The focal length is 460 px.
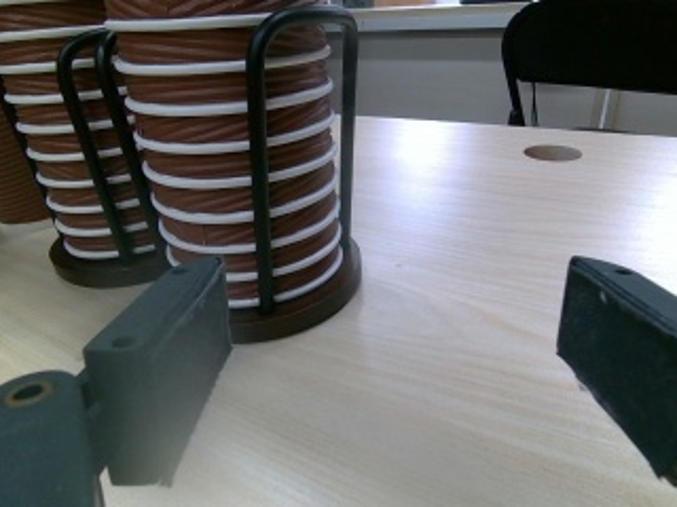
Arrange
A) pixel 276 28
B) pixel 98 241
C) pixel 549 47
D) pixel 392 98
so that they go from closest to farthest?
pixel 276 28 → pixel 98 241 → pixel 549 47 → pixel 392 98

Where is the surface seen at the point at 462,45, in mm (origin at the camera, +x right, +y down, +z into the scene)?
(406, -681, 1482)

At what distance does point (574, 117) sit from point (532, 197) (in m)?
1.311

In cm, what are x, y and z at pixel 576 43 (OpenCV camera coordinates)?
(46.2, -40.8, 87.0)

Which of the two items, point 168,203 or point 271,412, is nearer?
point 271,412

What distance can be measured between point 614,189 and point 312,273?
251 millimetres

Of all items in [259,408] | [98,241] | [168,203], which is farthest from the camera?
[98,241]

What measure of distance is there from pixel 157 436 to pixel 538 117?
163.5 centimetres

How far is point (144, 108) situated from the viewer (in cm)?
17.5

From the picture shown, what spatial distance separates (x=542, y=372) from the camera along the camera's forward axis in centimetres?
17.9

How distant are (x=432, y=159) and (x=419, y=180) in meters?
0.057

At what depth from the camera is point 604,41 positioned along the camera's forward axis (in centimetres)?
83.0

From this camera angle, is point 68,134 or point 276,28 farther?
point 68,134

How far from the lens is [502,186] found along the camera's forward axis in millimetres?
349

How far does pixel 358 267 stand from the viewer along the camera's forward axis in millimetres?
242

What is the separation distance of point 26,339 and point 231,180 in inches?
5.43

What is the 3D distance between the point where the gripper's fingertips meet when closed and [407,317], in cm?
10.8

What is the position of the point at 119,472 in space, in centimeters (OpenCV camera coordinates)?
(-3.3, 3.3, 7.0)

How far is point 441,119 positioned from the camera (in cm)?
162.8

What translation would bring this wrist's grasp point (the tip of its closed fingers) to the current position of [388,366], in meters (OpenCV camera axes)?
(0.008, 0.038, 0.077)

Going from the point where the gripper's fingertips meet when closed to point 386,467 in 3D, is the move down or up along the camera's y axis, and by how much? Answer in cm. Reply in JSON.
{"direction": "down", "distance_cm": 6.2}

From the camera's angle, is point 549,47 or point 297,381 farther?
point 549,47

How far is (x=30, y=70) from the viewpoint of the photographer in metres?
0.215

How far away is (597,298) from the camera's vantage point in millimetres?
84

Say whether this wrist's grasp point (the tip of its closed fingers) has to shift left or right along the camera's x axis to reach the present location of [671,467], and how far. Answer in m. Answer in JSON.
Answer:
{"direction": "right", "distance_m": 0.039}

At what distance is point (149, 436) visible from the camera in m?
0.068

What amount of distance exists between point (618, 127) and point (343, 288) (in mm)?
1482
